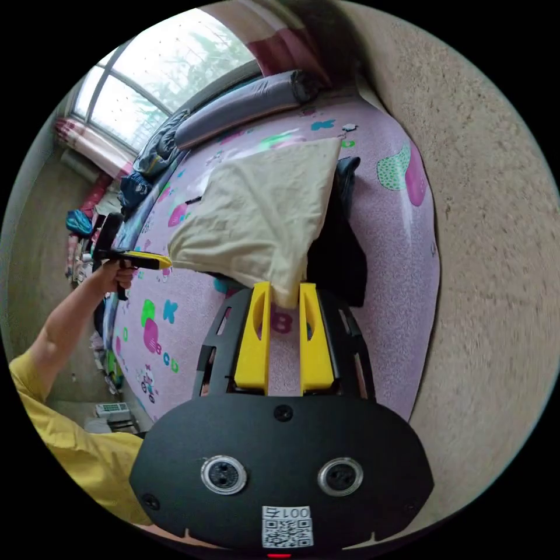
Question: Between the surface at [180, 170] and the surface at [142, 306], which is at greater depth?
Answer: That would be the surface at [180, 170].

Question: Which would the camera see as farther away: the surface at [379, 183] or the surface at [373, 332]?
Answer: My answer is the surface at [379, 183].

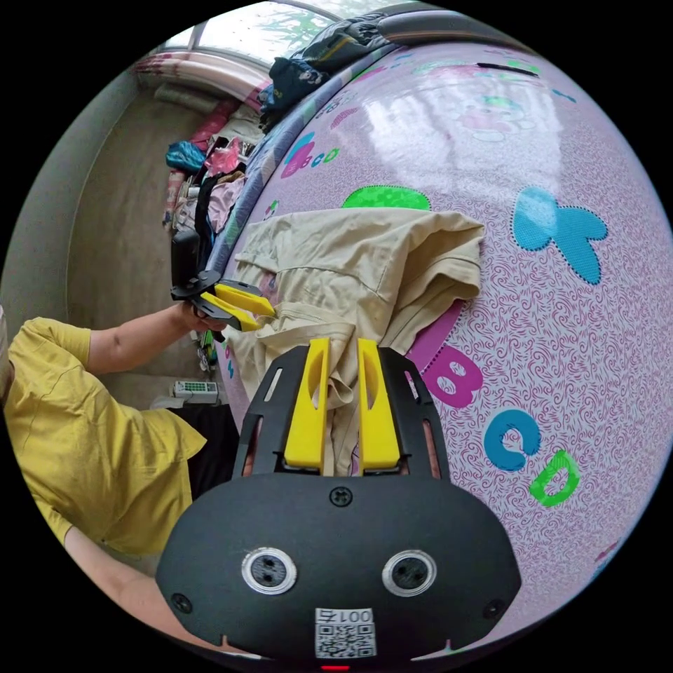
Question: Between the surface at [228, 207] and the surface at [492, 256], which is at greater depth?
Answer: That would be the surface at [228, 207].

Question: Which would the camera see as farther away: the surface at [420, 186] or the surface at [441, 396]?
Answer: My answer is the surface at [420, 186].

